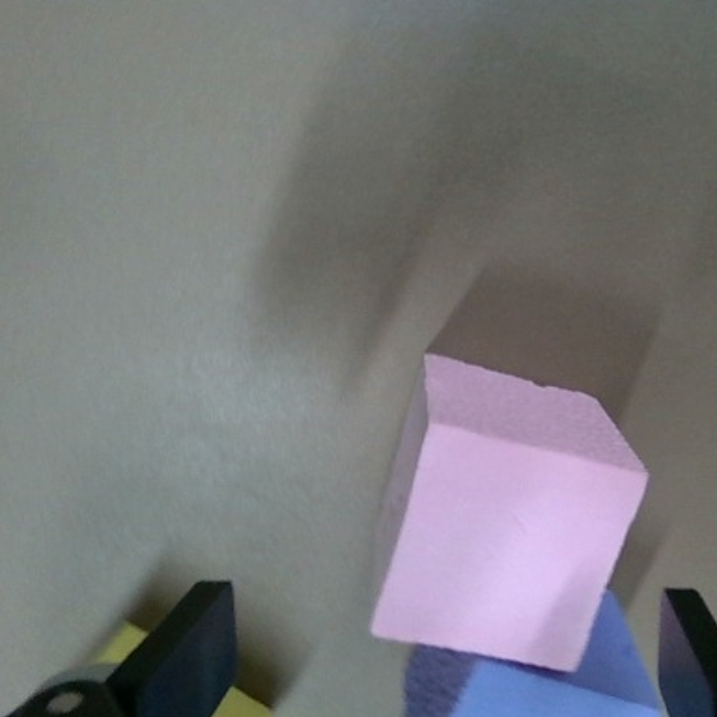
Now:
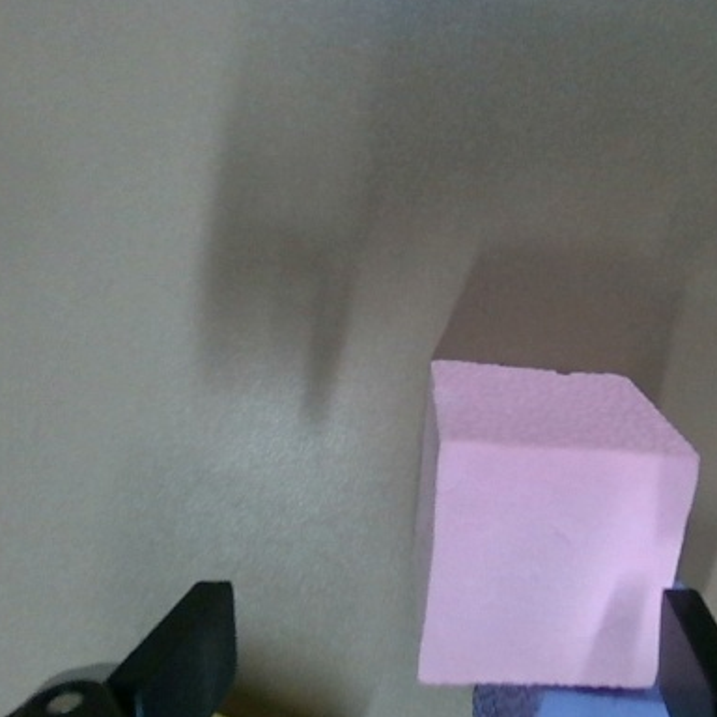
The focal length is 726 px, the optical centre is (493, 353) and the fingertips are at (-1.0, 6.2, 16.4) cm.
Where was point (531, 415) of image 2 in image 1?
[508, 415]
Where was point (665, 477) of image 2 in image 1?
[617, 487]
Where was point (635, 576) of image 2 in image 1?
[579, 570]
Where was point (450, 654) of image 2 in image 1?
[403, 615]
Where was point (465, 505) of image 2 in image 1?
[440, 483]
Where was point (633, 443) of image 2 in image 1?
[594, 454]
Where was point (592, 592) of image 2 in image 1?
[538, 579]
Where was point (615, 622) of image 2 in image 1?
[554, 609]
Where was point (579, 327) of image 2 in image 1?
[561, 346]
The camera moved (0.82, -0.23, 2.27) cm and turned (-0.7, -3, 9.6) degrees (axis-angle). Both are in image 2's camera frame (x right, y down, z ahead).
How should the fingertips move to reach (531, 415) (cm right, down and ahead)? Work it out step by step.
In image 1: (508, 415)
Lens distortion: small
With the camera's turn undone = (508, 415) rotated by (0.7, 3, -9.6) degrees = (555, 400)
Parallax in x = 555 − 531 = 24 px
Pixels from centre = 555 − 493 = 62 px
Depth = (focal length × move right − pixels from centre × move ahead) ÷ parallax = (726 × 0.82 − 62 × 2.27) ÷ 24 = (595.32 − 140.74) ÷ 24 = 454.58 ÷ 24 = 18.9 cm
Right of the camera = (x − centre x) × depth ÷ focal length = (531 − 493) × 18.9 ÷ 726 = 1.0 cm
Down from the camera = (y − centre y) × depth ÷ focal length = (415 − 353) × 18.9 ÷ 726 = 1.6 cm
Offset = (right, down, depth) − fingertips = (1.0, 1.6, 18.9) − (-1.0, 6.2, 16.4) = (2.0, -4.6, 2.5) cm
Between the fingers? no
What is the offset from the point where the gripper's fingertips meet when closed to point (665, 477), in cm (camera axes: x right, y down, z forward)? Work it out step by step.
In image 1: (617, 487)
Lens distortion: small
With the camera's turn undone = (617, 487) rotated by (0.7, 3, -9.6) degrees = (676, 453)
Parallax in y = 453 − 477 = -24 px
Pixels from centre = 453 − 353 = 100 px
Depth = (focal length × move down − pixels from centre × move ahead) ÷ parallax = (726 × (-0.23) − 100 × 2.27) ÷ (-24) = (-166.98 − 227) ÷ (-24) = -393.98 ÷ (-24) = 16.4 cm
Right of the camera = (x − centre x) × depth ÷ focal length = (665 − 493) × 16.4 ÷ 726 = 3.9 cm
Down from the camera = (y − centre y) × depth ÷ focal length = (477 − 353) × 16.4 ÷ 726 = 2.8 cm
Offset = (right, down, depth) − fingertips = (3.9, 2.8, 16.4) − (-1.0, 6.2, 16.4) = (4.9, -3.4, 0.0) cm
Between the fingers? no
